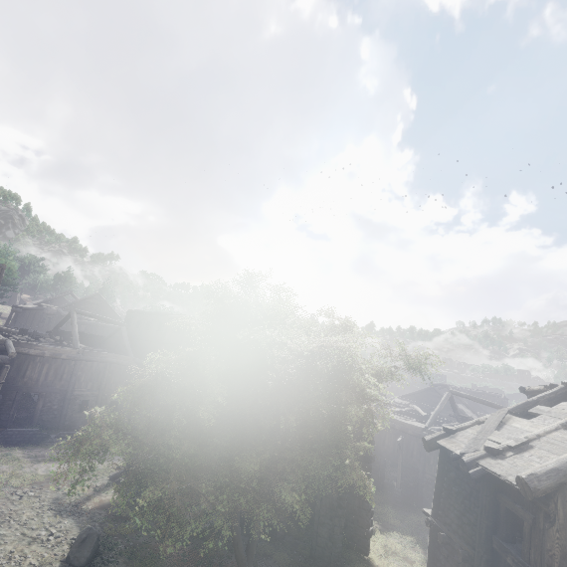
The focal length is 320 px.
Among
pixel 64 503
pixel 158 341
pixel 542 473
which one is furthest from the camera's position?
pixel 158 341

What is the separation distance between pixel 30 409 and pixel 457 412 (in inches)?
1486

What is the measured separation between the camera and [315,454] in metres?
9.82

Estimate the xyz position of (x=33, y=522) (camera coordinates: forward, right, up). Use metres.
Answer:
(12.45, -9.80, -9.38)

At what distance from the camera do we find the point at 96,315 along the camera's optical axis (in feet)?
100.0

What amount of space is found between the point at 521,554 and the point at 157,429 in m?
10.6

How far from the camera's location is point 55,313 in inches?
1542

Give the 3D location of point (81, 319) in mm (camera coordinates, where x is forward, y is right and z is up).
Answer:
(41638, -26902, -4919)

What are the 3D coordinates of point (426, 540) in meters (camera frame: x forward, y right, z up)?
(19.93, 8.58, -15.57)

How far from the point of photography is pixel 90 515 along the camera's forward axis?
1389 cm

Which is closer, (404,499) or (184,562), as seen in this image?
(184,562)

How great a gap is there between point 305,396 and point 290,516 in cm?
1367

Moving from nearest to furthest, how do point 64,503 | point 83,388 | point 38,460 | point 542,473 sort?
1. point 542,473
2. point 64,503
3. point 38,460
4. point 83,388

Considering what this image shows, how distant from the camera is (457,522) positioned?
1153cm

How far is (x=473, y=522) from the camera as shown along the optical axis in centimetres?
1078

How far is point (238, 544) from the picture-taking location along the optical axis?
443 inches

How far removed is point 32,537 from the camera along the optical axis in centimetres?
1166

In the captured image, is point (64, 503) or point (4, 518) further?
point (64, 503)

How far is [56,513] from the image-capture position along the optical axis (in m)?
13.4

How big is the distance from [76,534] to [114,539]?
1461 millimetres

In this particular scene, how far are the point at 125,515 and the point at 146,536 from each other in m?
1.71

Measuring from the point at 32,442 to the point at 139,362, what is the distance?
9750 mm

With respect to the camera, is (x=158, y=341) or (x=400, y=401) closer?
(x=158, y=341)
